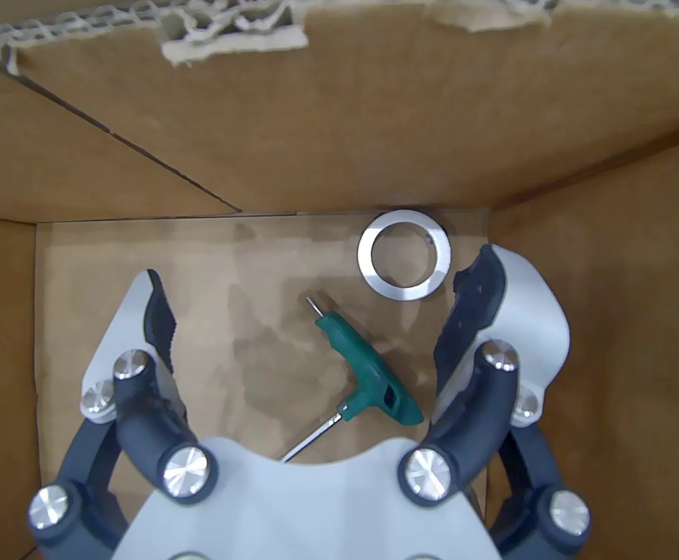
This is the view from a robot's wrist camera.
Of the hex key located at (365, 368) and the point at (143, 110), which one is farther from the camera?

the hex key located at (365, 368)

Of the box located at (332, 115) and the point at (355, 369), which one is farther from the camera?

the point at (355, 369)

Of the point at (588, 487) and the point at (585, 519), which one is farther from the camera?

the point at (588, 487)

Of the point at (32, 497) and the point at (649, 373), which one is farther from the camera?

the point at (32, 497)

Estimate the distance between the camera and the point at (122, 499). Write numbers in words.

twenty centimetres

